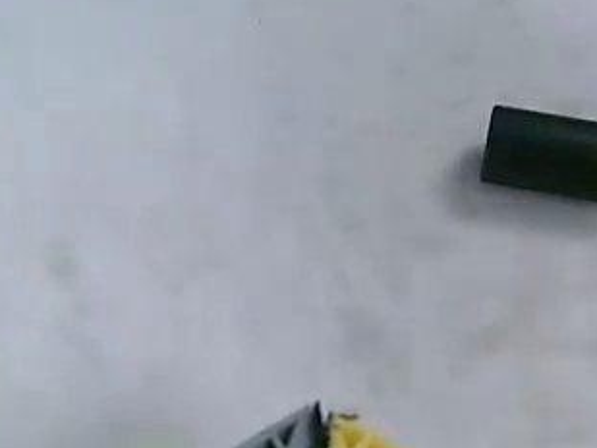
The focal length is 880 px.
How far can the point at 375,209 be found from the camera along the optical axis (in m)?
0.184

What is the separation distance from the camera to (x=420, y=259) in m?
0.179

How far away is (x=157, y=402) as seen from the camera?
17.0cm

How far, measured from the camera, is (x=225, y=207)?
0.186m

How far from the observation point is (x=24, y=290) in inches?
7.11

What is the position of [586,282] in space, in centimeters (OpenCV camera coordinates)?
(5.9, 1.2, 17.5)

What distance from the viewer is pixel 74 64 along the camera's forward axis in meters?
0.202

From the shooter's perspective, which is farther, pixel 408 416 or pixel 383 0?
pixel 383 0

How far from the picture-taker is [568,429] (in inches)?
6.41

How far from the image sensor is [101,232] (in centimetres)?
18.5

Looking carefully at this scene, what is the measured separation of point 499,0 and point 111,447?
130 mm

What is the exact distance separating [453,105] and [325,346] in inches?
2.44

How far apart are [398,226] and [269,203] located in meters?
0.028

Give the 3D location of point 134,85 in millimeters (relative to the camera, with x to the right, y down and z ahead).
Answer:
(-36, -30, 200)

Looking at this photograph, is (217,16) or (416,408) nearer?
(416,408)

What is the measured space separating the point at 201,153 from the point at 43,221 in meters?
0.035

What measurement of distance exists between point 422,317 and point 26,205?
0.085 meters

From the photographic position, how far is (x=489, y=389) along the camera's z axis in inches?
6.57

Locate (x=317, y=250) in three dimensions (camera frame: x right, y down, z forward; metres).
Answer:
(0.004, 0.005, 0.181)
